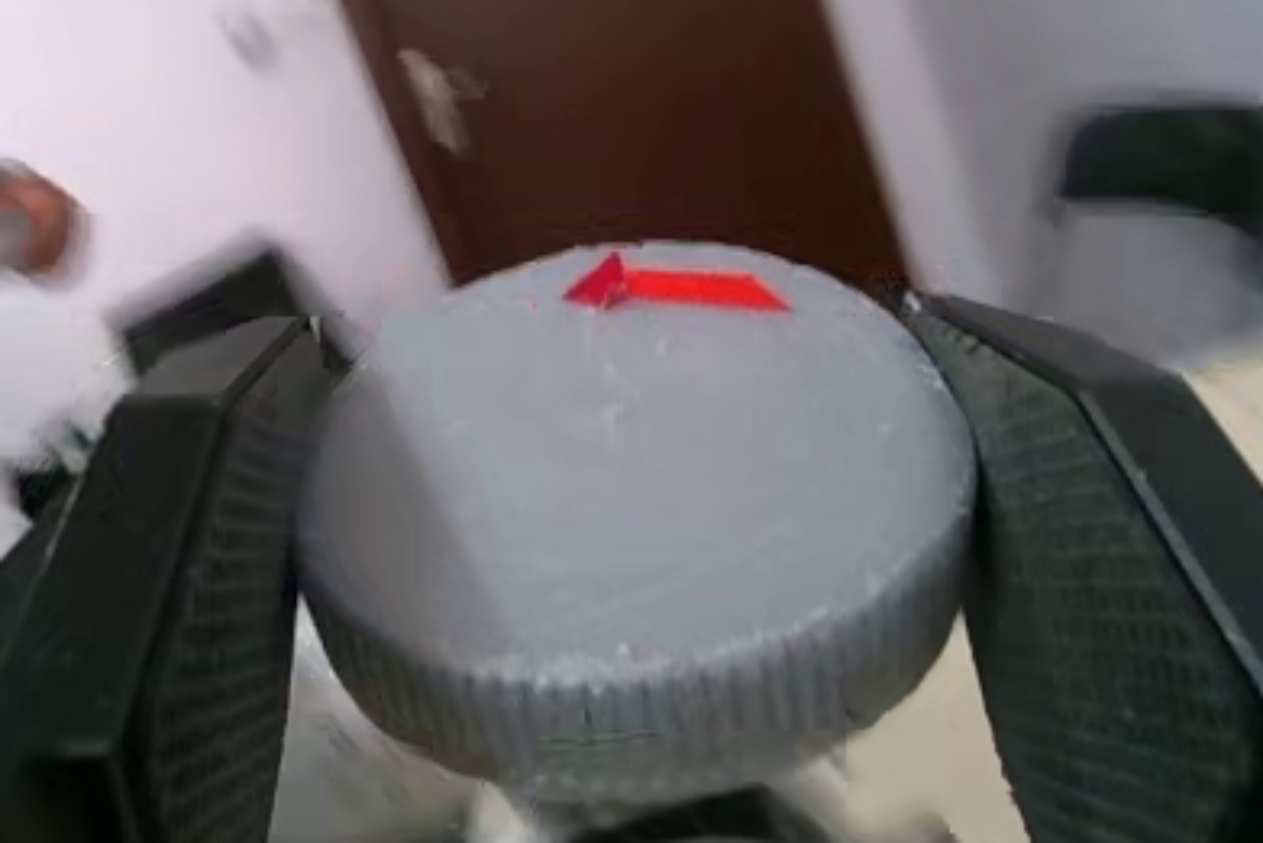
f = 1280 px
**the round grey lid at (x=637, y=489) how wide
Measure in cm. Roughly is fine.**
Around 5 cm.

